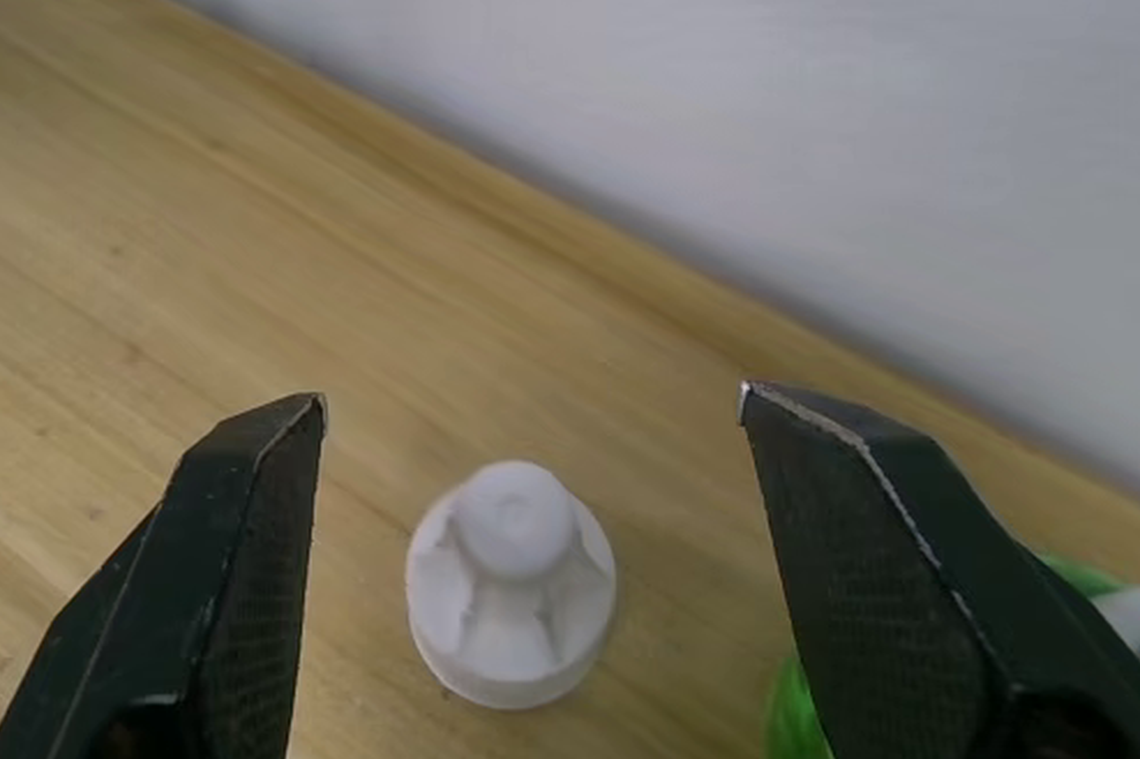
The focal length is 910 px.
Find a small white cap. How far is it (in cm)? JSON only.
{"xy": [513, 584], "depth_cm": 13.9}
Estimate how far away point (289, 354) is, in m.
0.193
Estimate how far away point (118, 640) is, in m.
0.062
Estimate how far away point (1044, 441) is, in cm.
21.4
